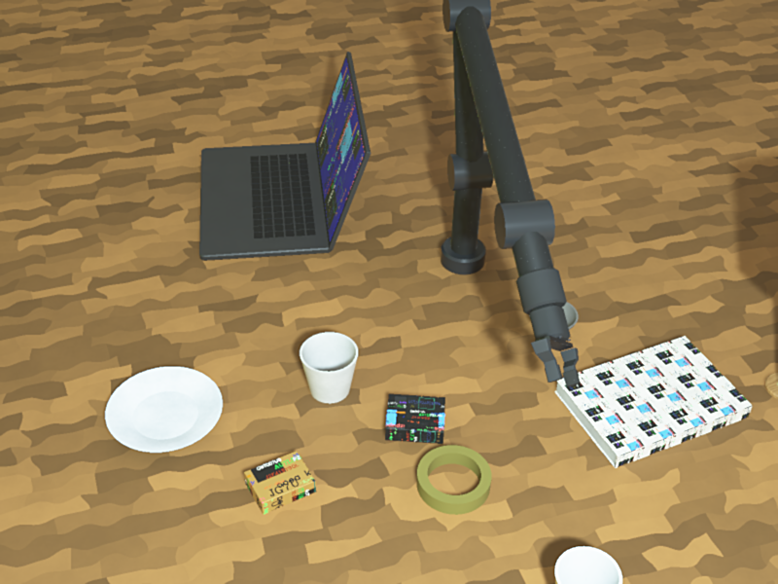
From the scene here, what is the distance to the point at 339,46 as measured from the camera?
2466mm

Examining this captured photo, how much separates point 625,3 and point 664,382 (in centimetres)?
136.2

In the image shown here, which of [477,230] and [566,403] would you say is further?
[477,230]

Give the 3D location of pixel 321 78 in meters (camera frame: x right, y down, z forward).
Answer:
(-0.151, -0.476, 2.352)

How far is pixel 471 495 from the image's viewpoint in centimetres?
145.7

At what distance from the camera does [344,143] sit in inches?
74.91

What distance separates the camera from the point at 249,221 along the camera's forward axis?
6.346ft

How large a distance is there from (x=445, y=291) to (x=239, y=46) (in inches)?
38.05

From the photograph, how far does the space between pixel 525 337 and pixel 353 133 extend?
1.544ft

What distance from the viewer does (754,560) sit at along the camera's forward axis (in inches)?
55.74

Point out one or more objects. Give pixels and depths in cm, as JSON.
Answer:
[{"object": "plate", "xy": [163, 409], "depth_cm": 159.3}, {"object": "box", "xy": [415, 419], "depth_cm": 155.8}]

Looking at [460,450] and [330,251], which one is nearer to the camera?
[460,450]

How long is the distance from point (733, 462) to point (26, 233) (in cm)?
127.1

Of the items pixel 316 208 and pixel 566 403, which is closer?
pixel 566 403

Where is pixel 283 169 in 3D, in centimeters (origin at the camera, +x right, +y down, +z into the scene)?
(-20.6, -23.8, 205.9)

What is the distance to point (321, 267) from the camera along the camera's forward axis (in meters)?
1.86

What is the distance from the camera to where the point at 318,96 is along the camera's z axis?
2.29m

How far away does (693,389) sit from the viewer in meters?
1.61
